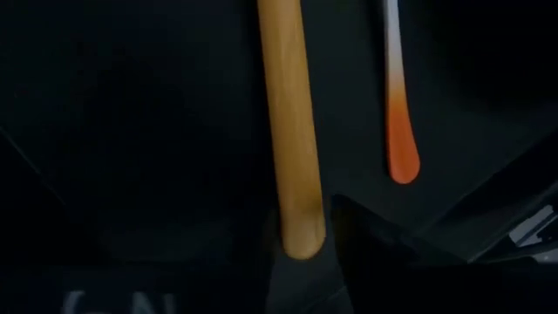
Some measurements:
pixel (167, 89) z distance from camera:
0.089 meters
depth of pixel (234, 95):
0.098 meters
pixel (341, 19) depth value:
0.104 meters
